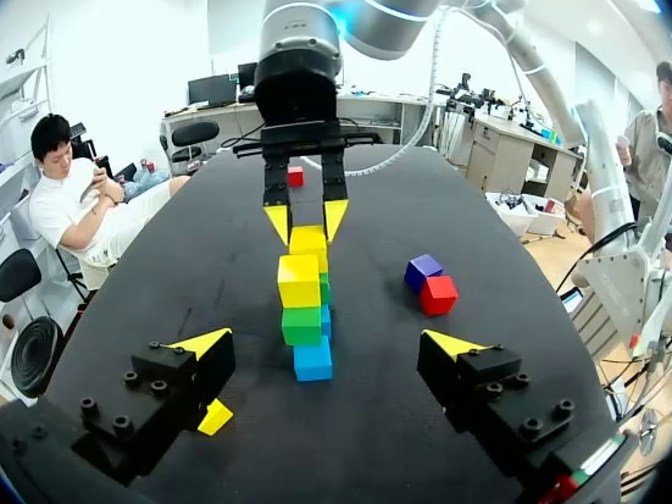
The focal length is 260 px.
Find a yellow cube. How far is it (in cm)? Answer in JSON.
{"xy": [298, 270], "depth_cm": 19.3}
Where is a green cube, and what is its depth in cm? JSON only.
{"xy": [301, 322], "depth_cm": 18.8}
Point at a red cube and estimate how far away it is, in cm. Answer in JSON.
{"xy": [439, 292], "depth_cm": 24.5}
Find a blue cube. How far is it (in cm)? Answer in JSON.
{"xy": [311, 359], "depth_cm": 19.2}
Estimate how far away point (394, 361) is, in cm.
21.7
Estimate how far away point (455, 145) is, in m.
2.256
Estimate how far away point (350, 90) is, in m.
2.365
